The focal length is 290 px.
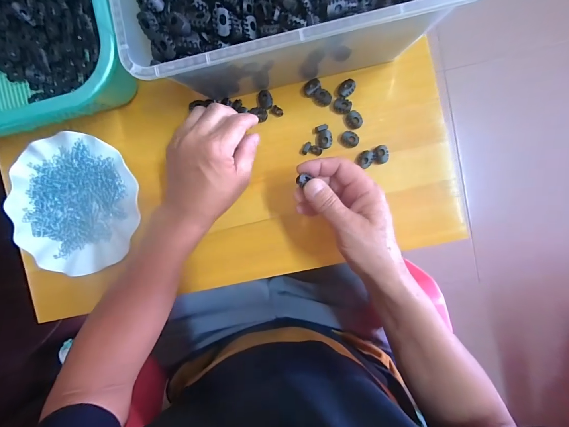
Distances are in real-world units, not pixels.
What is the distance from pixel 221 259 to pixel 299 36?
28.7 cm

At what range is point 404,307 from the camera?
289 millimetres

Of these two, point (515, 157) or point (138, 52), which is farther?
point (515, 157)

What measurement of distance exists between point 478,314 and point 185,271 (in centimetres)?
85.2

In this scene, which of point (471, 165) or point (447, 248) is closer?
point (447, 248)

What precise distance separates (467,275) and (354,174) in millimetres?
763

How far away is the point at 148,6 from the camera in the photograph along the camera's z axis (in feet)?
0.81

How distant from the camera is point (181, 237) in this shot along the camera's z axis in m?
0.30

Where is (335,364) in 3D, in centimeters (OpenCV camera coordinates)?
(5.9, 17.3, 33.2)

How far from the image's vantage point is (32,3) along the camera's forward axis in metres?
0.37

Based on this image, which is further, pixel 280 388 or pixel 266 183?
pixel 266 183

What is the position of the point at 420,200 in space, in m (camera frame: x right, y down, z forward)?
(0.169, -0.017, 0.363)

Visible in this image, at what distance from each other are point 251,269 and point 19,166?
340 millimetres

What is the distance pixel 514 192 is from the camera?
125.5cm

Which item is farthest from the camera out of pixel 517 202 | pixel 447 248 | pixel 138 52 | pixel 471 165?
pixel 471 165

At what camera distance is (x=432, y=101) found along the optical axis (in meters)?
0.35

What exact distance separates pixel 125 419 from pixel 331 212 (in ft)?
1.05

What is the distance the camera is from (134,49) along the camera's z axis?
0.25 metres

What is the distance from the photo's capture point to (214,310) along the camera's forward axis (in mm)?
454

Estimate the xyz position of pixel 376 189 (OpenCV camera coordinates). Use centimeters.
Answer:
(8.8, -2.3, 28.1)

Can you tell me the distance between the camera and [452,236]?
1.154 feet

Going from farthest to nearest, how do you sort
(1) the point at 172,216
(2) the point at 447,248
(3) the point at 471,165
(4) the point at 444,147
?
1. (3) the point at 471,165
2. (2) the point at 447,248
3. (4) the point at 444,147
4. (1) the point at 172,216

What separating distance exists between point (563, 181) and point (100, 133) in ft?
4.88
